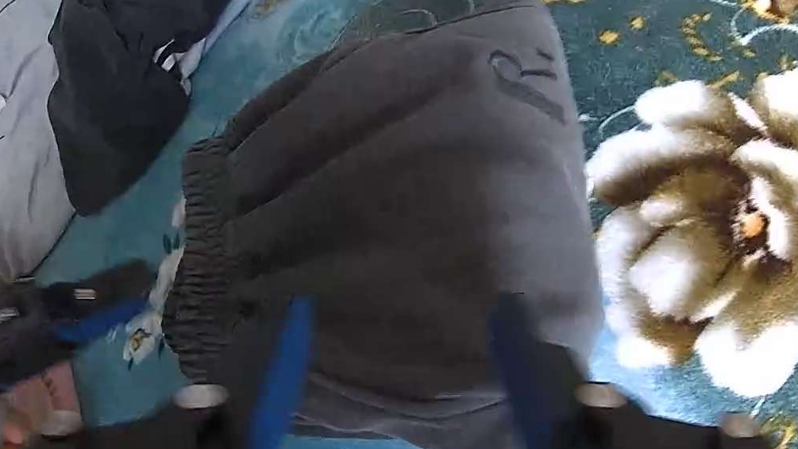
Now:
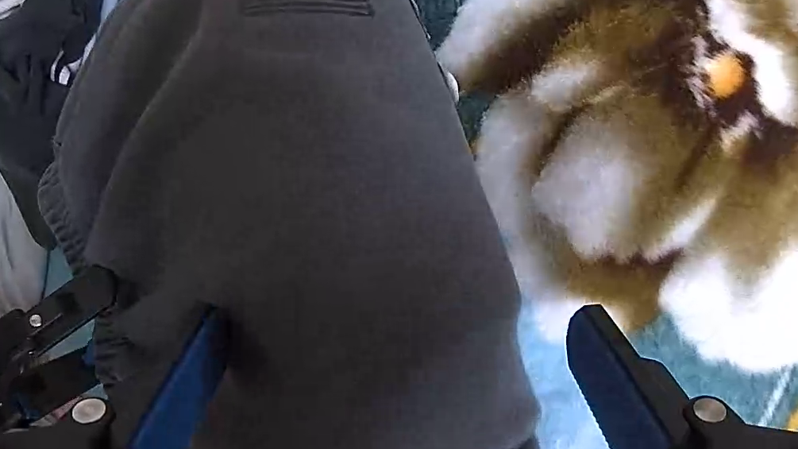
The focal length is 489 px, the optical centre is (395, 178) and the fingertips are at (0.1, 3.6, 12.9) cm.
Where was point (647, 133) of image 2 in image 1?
[704, 249]
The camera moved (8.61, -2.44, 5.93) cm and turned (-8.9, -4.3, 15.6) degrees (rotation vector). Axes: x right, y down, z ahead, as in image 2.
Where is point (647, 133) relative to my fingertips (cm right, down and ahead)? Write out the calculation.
Match in image 1: (704, 249)
Lens distortion: too large to triangulate
Estimated depth ≈ 11.6 cm
Right of the camera ≈ 6.6 cm
Down from the camera ≈ -1.2 cm
From the fingertips = (right, down, depth) − fingertips = (6.6, -1.2, 11.6) − (0.1, 3.6, 12.9) = (6.5, -4.8, -1.3) cm
Between the fingers? no
